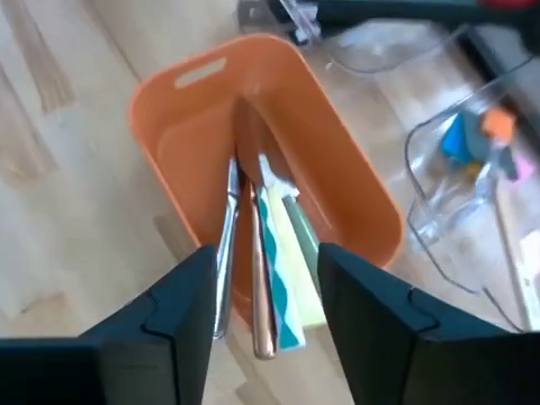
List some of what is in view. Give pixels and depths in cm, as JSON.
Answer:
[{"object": "orange tray", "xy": [177, 135], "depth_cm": 32.2}]

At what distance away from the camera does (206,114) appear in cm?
33.1

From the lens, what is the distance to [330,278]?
0.099 metres

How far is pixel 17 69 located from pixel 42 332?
0.223m

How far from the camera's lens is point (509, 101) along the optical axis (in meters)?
0.432

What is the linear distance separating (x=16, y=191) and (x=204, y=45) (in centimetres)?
21.5

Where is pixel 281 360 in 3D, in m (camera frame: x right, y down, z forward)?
(0.009, 0.134, 0.312)

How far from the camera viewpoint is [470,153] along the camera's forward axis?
38.6 centimetres

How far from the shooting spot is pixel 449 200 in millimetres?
390

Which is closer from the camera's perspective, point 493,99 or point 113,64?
point 113,64

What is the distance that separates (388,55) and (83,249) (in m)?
0.365

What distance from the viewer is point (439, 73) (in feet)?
1.385

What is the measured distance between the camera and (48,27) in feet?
1.027

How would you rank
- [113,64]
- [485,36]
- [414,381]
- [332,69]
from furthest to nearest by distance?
[485,36] → [332,69] → [113,64] → [414,381]

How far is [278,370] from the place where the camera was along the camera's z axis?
1.016ft

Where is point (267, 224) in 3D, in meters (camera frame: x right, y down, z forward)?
(-0.003, 0.016, 0.268)

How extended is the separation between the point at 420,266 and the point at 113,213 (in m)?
0.290

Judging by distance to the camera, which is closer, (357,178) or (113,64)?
(357,178)
